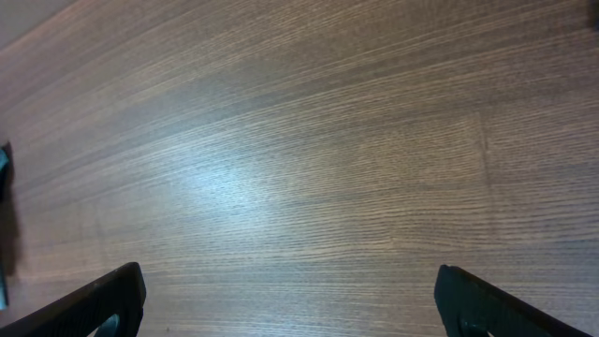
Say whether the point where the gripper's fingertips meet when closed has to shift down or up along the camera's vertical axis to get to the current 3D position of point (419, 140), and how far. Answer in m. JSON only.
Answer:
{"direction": "up", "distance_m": 0.056}

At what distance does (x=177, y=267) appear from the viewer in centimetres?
33.8

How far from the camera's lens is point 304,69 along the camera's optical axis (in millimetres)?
285

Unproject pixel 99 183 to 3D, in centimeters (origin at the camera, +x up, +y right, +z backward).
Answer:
(-2.0, -25.5, -39.0)

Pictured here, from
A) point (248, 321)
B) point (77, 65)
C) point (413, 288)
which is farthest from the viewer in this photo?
point (77, 65)

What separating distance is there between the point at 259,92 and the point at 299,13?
8.3 centimetres

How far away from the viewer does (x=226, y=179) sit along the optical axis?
0.315 m

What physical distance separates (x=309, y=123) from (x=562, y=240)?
208mm

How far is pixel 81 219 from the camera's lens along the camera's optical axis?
0.402 m

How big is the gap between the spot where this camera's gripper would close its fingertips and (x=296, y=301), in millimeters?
208

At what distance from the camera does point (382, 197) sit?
0.255 metres

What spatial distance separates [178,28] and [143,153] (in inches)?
5.91

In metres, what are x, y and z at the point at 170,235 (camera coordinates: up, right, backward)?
(-0.077, -0.142, -0.342)

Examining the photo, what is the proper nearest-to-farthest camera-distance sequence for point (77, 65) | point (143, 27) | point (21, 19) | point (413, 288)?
point (413, 288), point (143, 27), point (77, 65), point (21, 19)

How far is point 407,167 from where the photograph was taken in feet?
0.814

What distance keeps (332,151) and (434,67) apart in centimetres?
10.6

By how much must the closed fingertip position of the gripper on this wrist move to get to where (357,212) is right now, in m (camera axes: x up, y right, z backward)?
(-0.004, 0.053, -0.168)

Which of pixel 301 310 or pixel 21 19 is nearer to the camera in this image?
pixel 301 310

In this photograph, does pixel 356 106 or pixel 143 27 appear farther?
pixel 143 27

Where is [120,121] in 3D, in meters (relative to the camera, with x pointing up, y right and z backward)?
(0.058, -0.221, -0.378)

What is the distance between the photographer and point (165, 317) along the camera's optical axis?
0.343 metres

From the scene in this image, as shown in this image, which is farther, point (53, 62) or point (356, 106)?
point (53, 62)

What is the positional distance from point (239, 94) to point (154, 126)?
4.68 inches

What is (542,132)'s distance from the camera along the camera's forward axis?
0.702 ft

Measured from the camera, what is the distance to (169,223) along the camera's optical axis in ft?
1.126

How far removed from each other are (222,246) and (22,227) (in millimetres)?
364

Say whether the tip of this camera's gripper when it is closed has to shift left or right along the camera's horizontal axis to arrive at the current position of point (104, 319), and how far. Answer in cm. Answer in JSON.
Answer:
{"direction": "left", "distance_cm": 4.8}
